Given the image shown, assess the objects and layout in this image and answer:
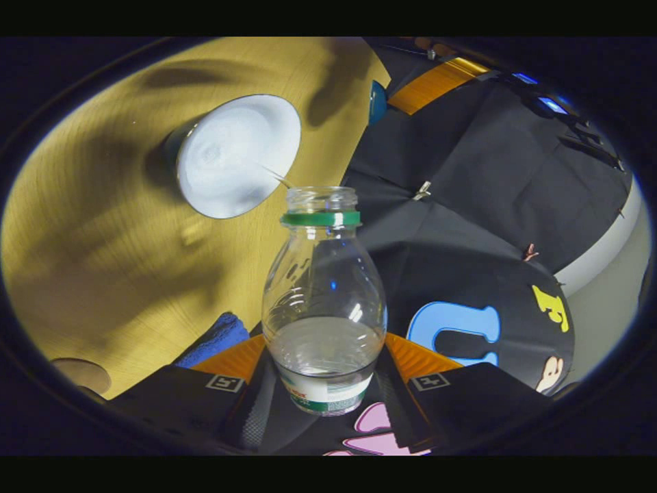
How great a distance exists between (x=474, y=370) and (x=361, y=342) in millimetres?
58

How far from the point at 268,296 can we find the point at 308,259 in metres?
0.03

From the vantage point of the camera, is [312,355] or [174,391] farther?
[312,355]

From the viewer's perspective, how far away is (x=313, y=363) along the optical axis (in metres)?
0.09

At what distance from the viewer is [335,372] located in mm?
92

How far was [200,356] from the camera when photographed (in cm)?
18.2

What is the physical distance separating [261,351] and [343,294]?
6.1 cm

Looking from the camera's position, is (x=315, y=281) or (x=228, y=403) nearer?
(x=228, y=403)

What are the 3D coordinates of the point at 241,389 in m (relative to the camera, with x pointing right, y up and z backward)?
(-0.033, -0.062, -0.066)

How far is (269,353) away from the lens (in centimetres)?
10.7

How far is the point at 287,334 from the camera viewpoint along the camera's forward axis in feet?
0.31

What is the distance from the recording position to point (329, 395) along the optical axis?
0.319ft

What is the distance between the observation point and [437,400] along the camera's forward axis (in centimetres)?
5.6

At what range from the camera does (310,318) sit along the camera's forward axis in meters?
0.09

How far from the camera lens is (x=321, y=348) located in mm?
92

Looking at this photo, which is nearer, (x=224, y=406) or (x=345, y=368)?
(x=224, y=406)

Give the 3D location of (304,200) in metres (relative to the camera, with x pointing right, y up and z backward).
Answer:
(-0.010, 0.022, -0.093)

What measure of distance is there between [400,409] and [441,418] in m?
0.02

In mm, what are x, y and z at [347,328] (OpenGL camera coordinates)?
(9, -40, -93)

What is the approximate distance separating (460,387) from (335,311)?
0.221 ft
